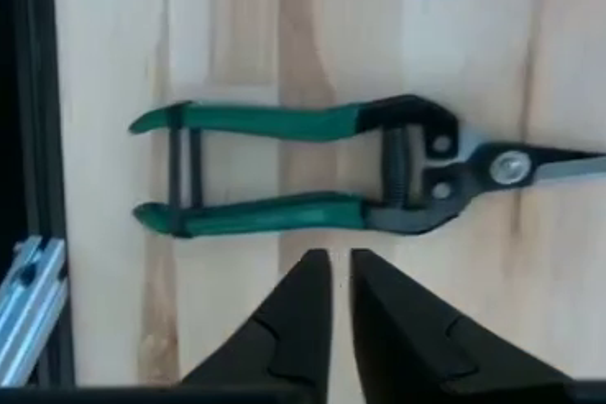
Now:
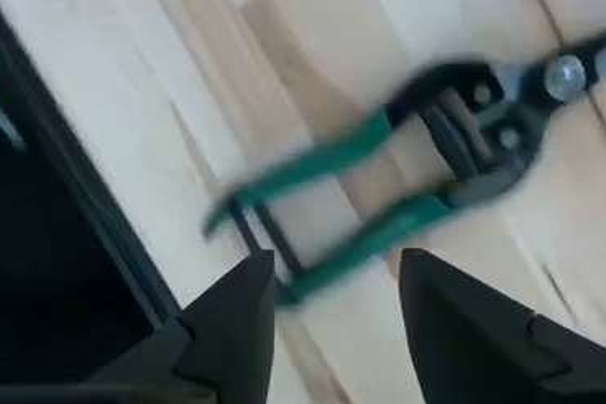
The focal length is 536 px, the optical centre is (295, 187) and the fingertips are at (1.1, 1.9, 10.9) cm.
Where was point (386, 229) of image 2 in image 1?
[298, 211]
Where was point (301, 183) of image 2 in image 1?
[245, 133]
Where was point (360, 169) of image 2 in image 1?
[303, 150]
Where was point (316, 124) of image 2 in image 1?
[288, 91]
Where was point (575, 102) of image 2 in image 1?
[506, 191]
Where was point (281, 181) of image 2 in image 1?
[229, 123]
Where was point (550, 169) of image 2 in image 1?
[457, 232]
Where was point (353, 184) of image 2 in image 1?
[289, 159]
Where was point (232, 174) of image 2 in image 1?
[187, 92]
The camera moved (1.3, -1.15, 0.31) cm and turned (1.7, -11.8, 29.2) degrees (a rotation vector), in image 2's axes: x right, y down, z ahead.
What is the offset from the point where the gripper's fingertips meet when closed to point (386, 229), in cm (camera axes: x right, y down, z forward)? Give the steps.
Same point in image 1: (298, 211)
Lens distortion: small
With the camera's turn undone = (298, 211) rotated by (-1.7, 11.8, -29.2) degrees = (421, 194)
Parallax in x = 421 - 386 = 35 px
Pixels from centre = 421 - 295 = 126 px
Depth = (focal length * move right - pixels from centre * move ahead) / parallax = (536 * 1.3 - 126 * 0.31) / 35 = (696.8 - 39.06) / 35 = 657.74 / 35 = 18.8 cm
Right of the camera = (x - centre x) * depth / focal length = (386 - 295) * 18.8 / 536 = 3.2 cm
Down from the camera = (y - centre y) * depth / focal length = (229 - 187) * 18.8 / 536 = 1.5 cm
From the fingertips = (right, down, depth) - fingertips = (3.2, 1.5, 18.8) - (1.1, 1.9, 10.9) = (2.1, -0.4, 7.9) cm
Is that point where the fingertips would close? no
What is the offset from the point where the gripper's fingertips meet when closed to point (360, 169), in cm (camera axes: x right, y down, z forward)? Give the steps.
Same point in image 1: (303, 150)
Lens distortion: small
With the camera's turn undone = (303, 150) rotated by (-1.7, 11.8, -29.2) degrees = (395, 138)
Parallax in x = 395 - 360 = 35 px
Pixels from centre = 395 - 295 = 100 px
Depth = (focal length * move right - pixels from centre * move ahead) / parallax = (536 * 1.3 - 100 * 0.31) / 35 = (696.8 - 31) / 35 = 665.8 / 35 = 19.0 cm
Right of the camera = (x - centre x) * depth / focal length = (360 - 295) * 19.0 / 536 = 2.3 cm
Down from the camera = (y - centre y) * depth / focal length = (169 - 187) * 19.0 / 536 = -0.6 cm
From the fingertips = (right, down, depth) - fingertips = (2.3, -0.6, 19.0) - (1.1, 1.9, 10.9) = (1.2, -2.5, 8.1) cm
Is that point where the fingertips would close? no
